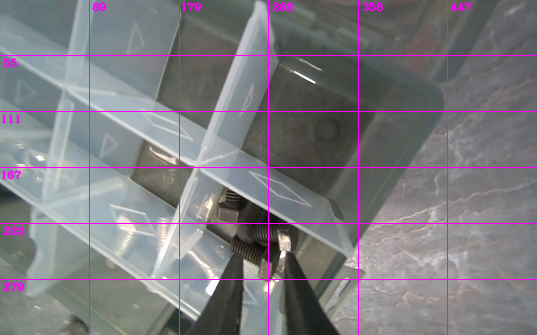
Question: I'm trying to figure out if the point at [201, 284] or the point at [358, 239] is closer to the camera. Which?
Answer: point at [358, 239]

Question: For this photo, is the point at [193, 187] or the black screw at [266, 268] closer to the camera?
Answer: point at [193, 187]

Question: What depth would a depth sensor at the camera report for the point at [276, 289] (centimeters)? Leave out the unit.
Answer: 12.5

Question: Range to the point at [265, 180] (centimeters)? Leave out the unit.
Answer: 10.3

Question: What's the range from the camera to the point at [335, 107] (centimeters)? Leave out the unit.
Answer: 11.7

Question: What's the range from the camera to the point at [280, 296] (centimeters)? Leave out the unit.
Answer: 12.2

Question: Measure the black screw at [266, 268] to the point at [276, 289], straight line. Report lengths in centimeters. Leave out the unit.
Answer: 2.0

